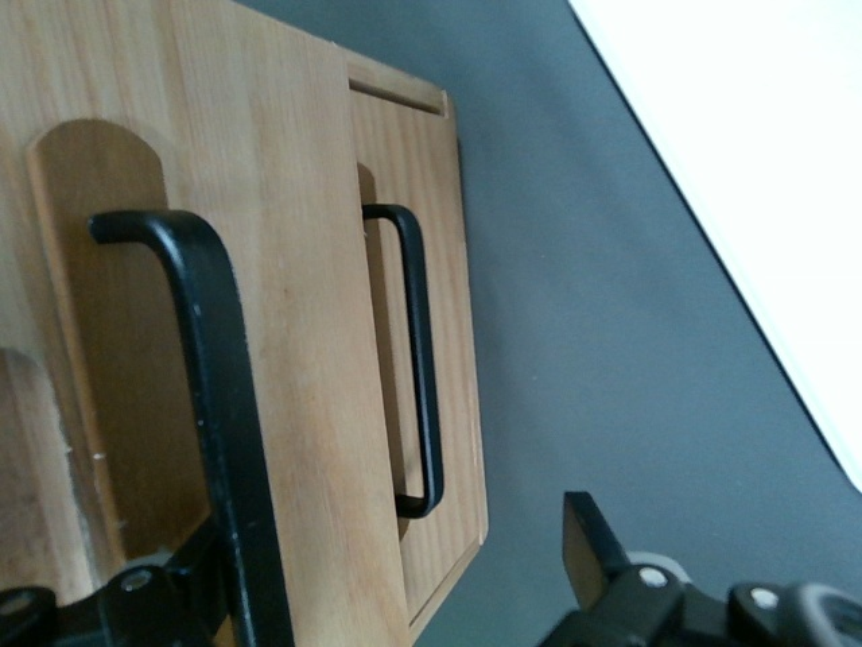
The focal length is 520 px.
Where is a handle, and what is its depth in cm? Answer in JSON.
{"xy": [186, 245], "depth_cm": 10.8}
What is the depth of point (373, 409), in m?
0.221
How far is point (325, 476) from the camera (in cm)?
19.0
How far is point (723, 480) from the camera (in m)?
0.334
